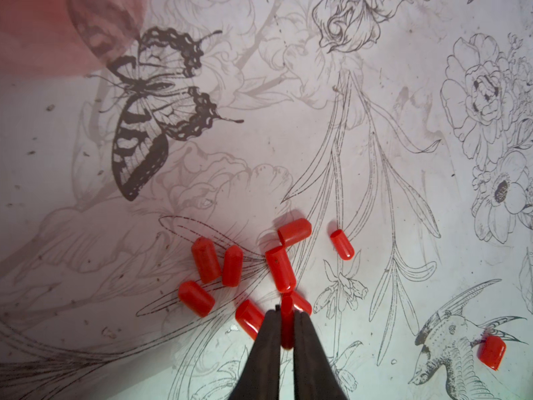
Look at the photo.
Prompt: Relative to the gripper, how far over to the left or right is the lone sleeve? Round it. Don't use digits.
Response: seventeen centimetres right

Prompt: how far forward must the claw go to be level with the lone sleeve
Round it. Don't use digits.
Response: five centimetres

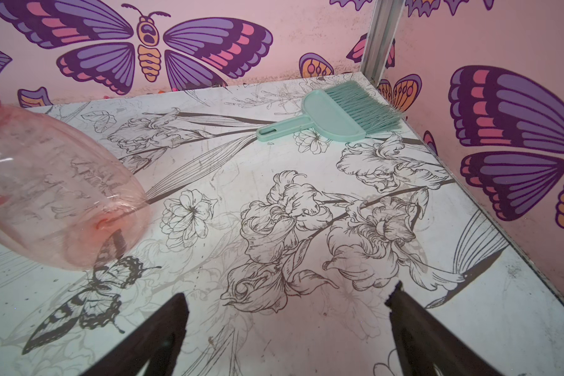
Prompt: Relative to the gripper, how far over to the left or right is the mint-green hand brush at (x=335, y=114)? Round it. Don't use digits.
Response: six centimetres right

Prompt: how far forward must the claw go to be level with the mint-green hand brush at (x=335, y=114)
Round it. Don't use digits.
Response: twenty-five centimetres

